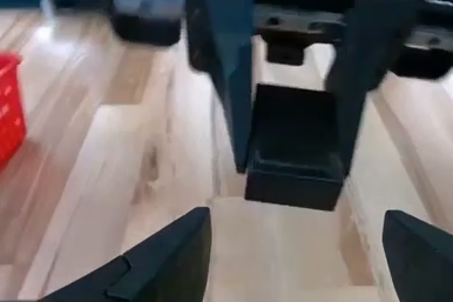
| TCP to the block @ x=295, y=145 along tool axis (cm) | 4 |
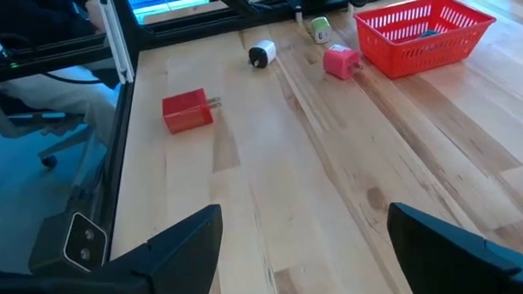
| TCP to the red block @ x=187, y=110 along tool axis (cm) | 26 |
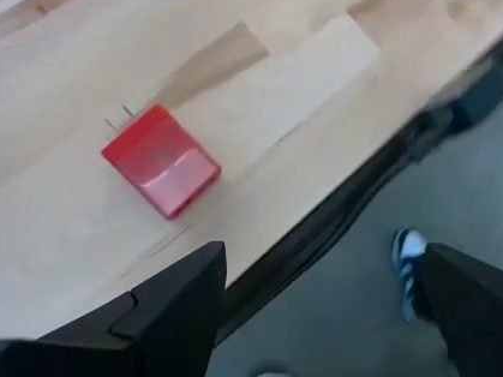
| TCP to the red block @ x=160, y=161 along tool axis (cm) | 12 |
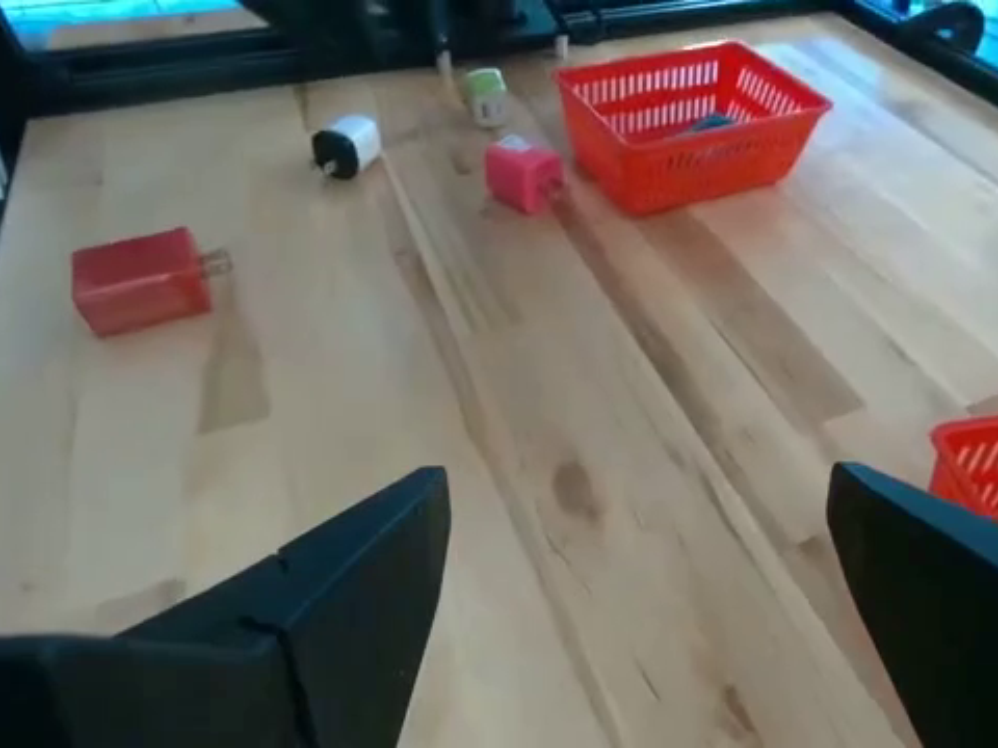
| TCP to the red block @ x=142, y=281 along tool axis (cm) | 23 |
